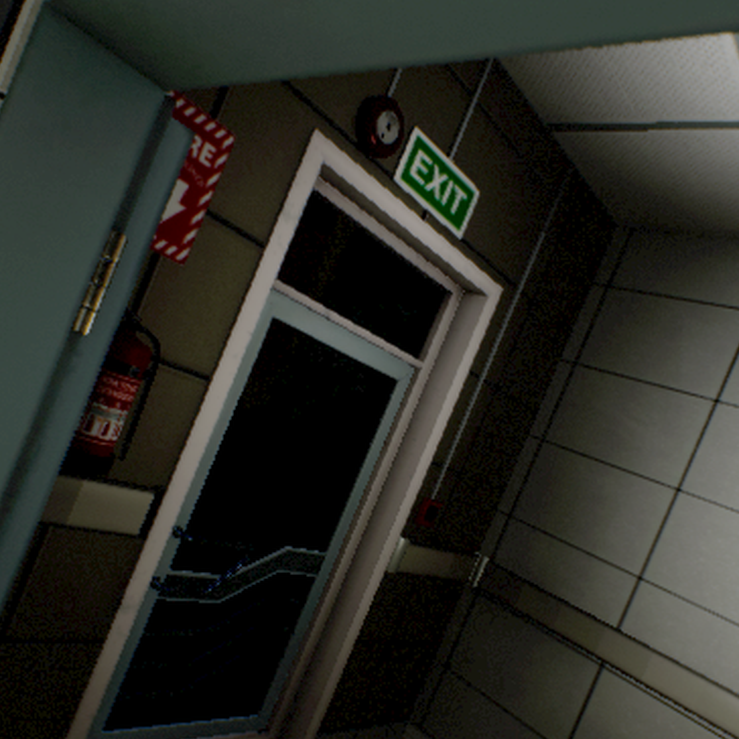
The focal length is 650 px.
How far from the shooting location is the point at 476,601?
369 cm

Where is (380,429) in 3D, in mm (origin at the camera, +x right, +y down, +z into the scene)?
(59, 310, 3172)

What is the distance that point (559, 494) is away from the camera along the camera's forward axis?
3.59m

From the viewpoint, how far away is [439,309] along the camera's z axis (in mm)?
3279

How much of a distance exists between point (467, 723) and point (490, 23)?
3.71 meters

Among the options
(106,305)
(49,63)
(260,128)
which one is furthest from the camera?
(260,128)

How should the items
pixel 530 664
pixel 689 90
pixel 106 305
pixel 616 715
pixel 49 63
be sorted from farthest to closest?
pixel 530 664 > pixel 616 715 > pixel 689 90 > pixel 106 305 > pixel 49 63

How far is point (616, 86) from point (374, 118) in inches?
40.4

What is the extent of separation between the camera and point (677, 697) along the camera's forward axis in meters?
2.83

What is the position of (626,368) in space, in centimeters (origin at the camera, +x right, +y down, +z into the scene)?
(143, 1, 359)

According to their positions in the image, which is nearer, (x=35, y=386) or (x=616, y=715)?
(x=35, y=386)

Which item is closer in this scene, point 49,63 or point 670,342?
point 49,63

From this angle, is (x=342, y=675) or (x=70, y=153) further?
(x=342, y=675)

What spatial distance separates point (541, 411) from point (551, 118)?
1587 mm

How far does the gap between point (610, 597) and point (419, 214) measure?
2.14 meters

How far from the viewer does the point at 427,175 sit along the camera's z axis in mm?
2765

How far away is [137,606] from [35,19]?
74.0 inches

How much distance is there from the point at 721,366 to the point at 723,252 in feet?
2.08

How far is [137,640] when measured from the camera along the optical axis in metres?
2.50

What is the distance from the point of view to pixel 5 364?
106 cm

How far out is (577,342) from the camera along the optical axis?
3845mm

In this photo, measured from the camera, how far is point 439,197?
2844 mm

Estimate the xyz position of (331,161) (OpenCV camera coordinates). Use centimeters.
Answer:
(-13, -73, 243)
